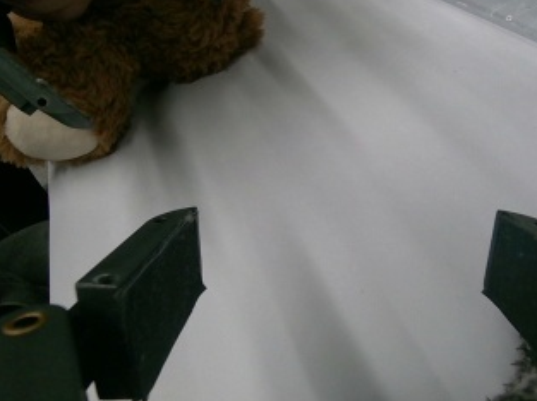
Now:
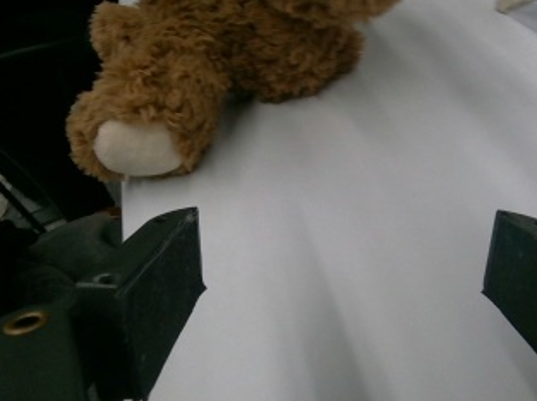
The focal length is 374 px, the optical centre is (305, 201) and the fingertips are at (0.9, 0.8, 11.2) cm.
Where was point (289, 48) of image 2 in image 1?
[187, 26]
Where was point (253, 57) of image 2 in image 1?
[155, 38]
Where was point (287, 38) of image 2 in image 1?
[183, 16]
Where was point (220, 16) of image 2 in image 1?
[115, 2]
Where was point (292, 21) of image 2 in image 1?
out of view
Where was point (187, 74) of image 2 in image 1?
[89, 55]
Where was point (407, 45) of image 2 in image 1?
[304, 15]
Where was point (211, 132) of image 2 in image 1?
[125, 111]
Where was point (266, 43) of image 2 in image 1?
[164, 23]
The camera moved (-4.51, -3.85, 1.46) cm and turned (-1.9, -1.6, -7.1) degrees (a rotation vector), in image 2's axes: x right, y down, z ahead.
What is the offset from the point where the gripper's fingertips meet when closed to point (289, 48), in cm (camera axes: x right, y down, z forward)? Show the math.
Same point in image 1: (187, 26)
Lens distortion: small
Corrected for the turn = (187, 26) rotated by (1.9, 1.6, 7.1) degrees = (220, -1)
Parallax in x = 220 - 289 = -69 px
Pixels from centre = 220 - 305 = -85 px
Depth = (focal length × move right - pixels from centre × move ahead) / parallax = (374 × (-4.51) - (-85) × 1.46) / (-69) = (-1686.74 - (-124.1)) / (-69) = -1562.64 / (-69) = 22.6 cm
Right of the camera = (x - centre x) × depth / focal length = (289 - 305) × 22.6 / 374 = -1.0 cm
Down from the camera = (y - centre y) × depth / focal length = (48 - 201) × 22.6 / 374 = -9.2 cm
From the fingertips = (right, down, depth) - fingertips = (-1.0, -9.2, 22.6) - (0.9, 0.8, 11.2) = (-1.9, -10.0, 11.4) cm
Is that point where the fingertips would close? no
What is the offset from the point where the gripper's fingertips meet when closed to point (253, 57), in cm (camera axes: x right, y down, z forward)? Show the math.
Same point in image 1: (155, 38)
Lens distortion: small
Corrected for the turn = (155, 38) rotated by (1.9, 1.6, 7.1) degrees = (187, 8)
Parallax in x = 187 - 253 = -66 px
Pixels from centre = 187 - 305 = -118 px
Depth = (focal length × move right - pixels from centre × move ahead) / parallax = (374 × (-4.51) - (-118) × 1.46) / (-66) = (-1686.74 - (-172.28)) / (-66) = -1514.46 / (-66) = 22.9 cm
Right of the camera = (x - centre x) × depth / focal length = (253 - 305) × 22.9 / 374 = -3.2 cm
Down from the camera = (y - centre y) × depth / focal length = (57 - 201) × 22.9 / 374 = -8.8 cm
From the fingertips = (right, down, depth) - fingertips = (-3.2, -8.8, 22.9) - (0.9, 0.8, 11.2) = (-4.1, -9.6, 11.7) cm
Is that point where the fingertips would close? no
